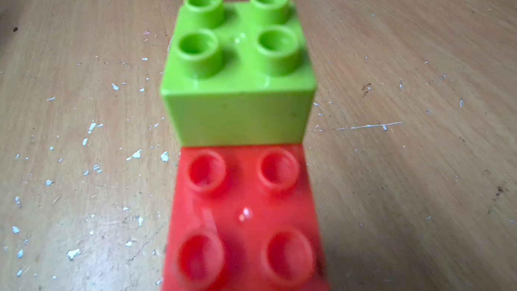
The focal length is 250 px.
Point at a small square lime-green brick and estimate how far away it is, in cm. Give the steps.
Location: (238, 84)
Edges: (165, 68), (310, 63)
Size in pixels = √((310 − 165)² + (68 − 63)²) = 145 px
Physical size ≈ 3.3 cm
Depth = focal length × physical size / size in pixels = 250 × 3.3 / 145 = 5.7 cm
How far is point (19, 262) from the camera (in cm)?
17.6
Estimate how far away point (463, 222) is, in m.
0.171
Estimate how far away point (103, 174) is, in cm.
21.2
